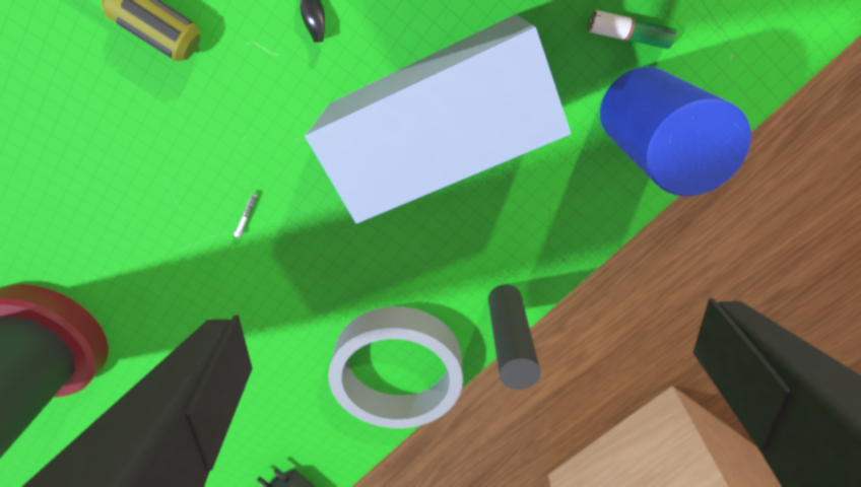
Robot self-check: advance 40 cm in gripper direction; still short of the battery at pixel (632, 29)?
No.
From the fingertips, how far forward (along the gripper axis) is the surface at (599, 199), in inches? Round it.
About 8 in.
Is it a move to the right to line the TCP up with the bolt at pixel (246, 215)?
No.
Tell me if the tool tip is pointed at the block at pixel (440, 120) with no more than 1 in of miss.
Yes.
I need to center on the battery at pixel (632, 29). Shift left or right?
Right.
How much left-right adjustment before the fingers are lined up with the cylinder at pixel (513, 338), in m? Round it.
Right: 0.04 m.
